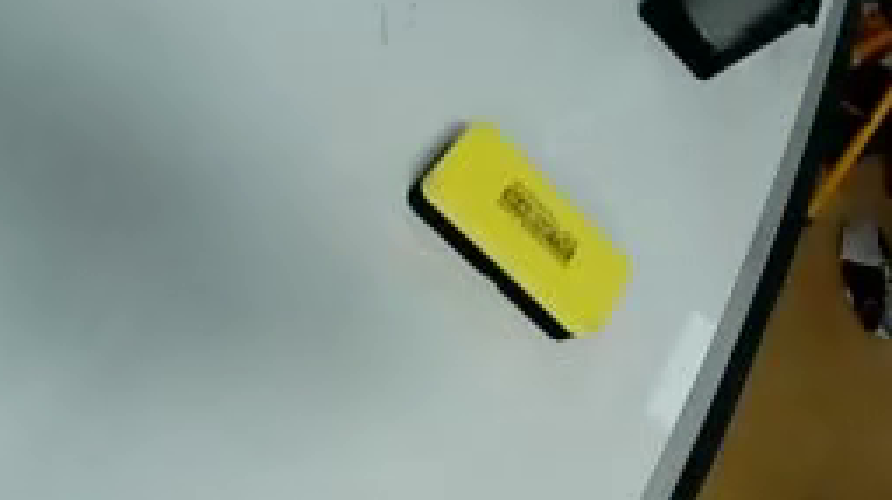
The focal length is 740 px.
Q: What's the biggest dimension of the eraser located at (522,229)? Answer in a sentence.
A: It's about 11.5 cm long.
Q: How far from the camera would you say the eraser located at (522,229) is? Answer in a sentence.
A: Its depth is about 34.2 cm.
